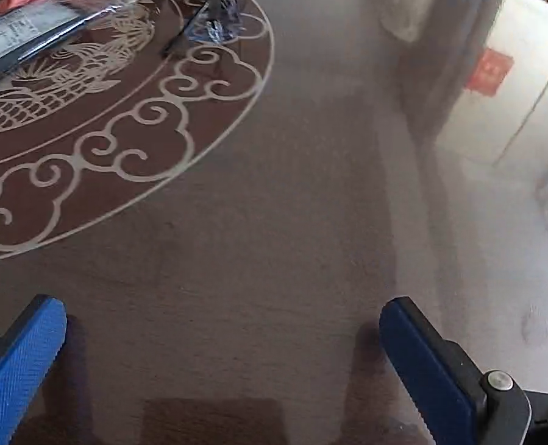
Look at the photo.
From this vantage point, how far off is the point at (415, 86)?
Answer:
20.5 cm
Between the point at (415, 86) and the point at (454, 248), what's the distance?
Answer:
10.8 cm
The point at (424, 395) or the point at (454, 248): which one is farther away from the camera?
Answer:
the point at (454, 248)
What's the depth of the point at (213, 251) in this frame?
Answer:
13.2 cm
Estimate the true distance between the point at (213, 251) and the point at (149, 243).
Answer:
2.3 cm
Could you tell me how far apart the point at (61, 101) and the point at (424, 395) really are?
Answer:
19.8 cm
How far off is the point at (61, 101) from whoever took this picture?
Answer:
16.2 cm
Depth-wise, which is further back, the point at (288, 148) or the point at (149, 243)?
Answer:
the point at (288, 148)
